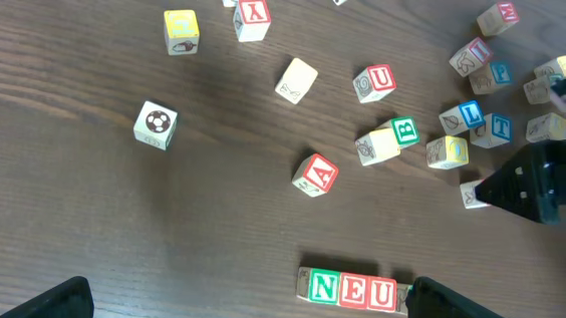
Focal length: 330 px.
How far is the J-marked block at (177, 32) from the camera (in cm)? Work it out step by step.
Actual size ≈ 3.2 cm
Edges: (164, 33), (199, 31)
Size in pixels = sqrt((199 - 164)^2 + (33 - 31)^2) = 35 px
Distance from the camera = focal length * actual size / size in pixels = 330 * 3.2 / 35 = 30.2 cm
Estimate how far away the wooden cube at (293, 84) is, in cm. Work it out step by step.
Actual size ≈ 4.0 cm
Edges: (285, 97), (307, 64)
Size in pixels = sqrt((307 - 285)^2 + (97 - 64)^2) = 40 px
Distance from the camera = focal length * actual size / size in pixels = 330 * 4.0 / 40 = 33.0 cm
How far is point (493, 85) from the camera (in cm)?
40.8
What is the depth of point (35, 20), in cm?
31.3
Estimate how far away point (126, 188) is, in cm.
30.1
